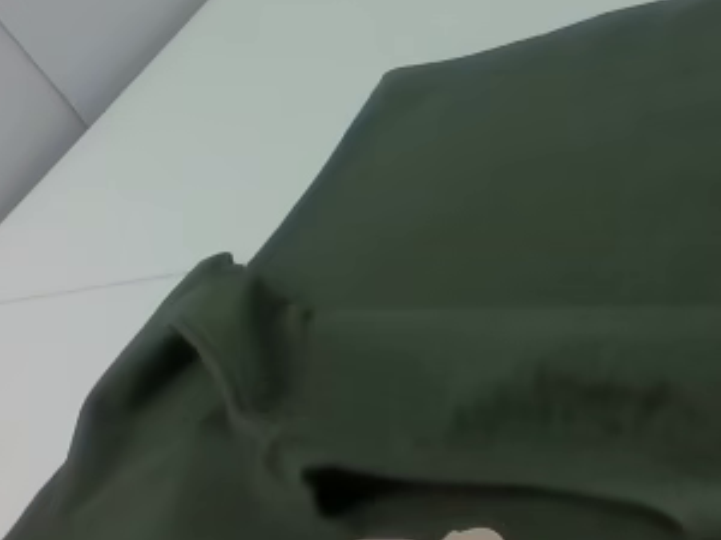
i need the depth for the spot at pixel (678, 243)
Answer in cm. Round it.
47
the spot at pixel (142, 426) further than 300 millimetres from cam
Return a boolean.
True
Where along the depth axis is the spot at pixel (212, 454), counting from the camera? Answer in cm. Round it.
55
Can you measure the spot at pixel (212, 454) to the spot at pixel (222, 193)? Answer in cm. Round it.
24
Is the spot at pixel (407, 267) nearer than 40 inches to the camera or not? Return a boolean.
True
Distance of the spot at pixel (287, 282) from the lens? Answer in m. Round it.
0.63
